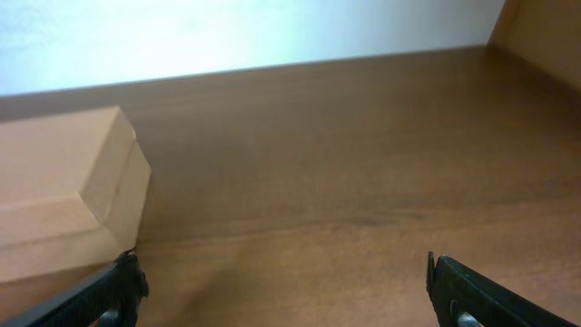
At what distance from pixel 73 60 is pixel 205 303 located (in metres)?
0.55

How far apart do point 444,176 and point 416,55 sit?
1.201 feet

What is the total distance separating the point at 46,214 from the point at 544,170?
1.720ft

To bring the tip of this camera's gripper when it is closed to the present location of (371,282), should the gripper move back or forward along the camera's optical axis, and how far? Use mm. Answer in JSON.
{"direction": "forward", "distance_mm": 173}

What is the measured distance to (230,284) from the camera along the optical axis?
0.27 m

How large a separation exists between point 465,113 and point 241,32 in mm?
422

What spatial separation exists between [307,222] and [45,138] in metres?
0.27

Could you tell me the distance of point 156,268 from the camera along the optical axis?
0.944ft

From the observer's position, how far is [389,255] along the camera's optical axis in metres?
0.29

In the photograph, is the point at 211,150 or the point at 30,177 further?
the point at 211,150

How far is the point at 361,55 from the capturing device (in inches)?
25.02

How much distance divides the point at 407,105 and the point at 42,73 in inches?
26.74

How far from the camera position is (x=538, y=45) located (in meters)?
0.56

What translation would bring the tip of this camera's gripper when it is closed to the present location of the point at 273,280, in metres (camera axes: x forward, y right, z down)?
(0.179, -0.013, 0.075)

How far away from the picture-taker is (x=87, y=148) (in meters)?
0.27

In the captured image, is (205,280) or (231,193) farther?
(231,193)

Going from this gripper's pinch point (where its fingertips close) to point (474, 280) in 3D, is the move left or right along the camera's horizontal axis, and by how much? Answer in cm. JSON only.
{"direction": "right", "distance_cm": 4.8}

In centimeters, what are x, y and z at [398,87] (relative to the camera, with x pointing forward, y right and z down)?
(52.7, 19.9, -13.4)

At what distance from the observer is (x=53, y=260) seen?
276 millimetres

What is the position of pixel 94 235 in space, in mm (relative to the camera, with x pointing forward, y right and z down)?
(263, -174, 66)

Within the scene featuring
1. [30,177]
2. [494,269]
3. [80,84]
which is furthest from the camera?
[80,84]

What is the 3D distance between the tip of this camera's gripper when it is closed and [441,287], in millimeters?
47

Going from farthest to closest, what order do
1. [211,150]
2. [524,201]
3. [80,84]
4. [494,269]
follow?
[80,84] → [211,150] → [524,201] → [494,269]

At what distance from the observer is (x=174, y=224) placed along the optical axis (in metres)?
0.33

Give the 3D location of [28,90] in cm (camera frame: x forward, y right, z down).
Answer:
(58.1, -51.6, -14.3)

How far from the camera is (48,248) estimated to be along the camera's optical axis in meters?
0.26

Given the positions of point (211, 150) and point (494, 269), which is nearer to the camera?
point (494, 269)
